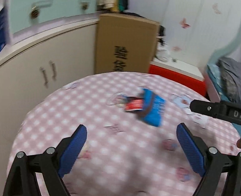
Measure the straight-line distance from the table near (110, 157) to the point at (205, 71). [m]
1.691 meters

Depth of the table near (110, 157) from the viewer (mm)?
184 millimeters

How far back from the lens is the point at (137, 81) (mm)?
352 millimeters

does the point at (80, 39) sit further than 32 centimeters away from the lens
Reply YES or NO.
YES

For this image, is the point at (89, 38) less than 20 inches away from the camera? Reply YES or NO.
NO

